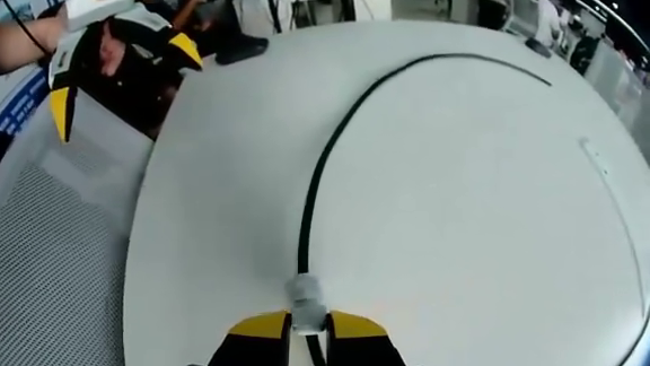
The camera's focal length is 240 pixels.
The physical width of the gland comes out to 1.6cm.
